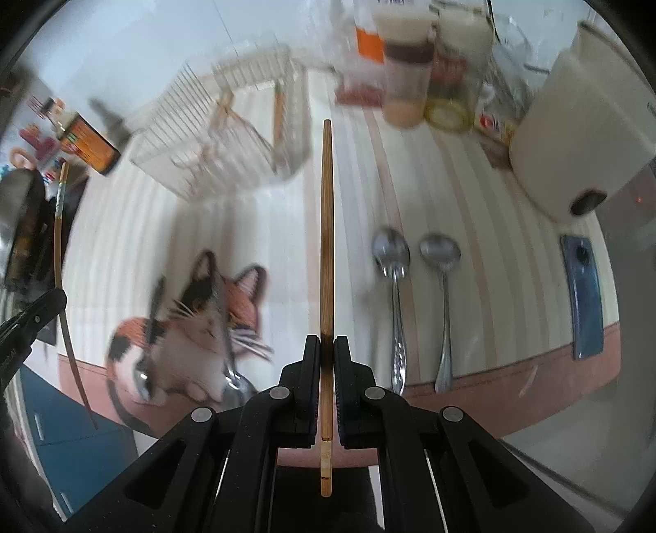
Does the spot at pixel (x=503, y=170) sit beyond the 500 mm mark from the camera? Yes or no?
no
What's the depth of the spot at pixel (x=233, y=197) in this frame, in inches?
11.4 in
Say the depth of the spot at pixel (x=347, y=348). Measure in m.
0.113 m
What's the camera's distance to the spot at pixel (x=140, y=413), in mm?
238 mm
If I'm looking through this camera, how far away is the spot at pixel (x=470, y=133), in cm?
26.9 cm
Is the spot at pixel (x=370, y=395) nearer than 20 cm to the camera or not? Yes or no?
yes
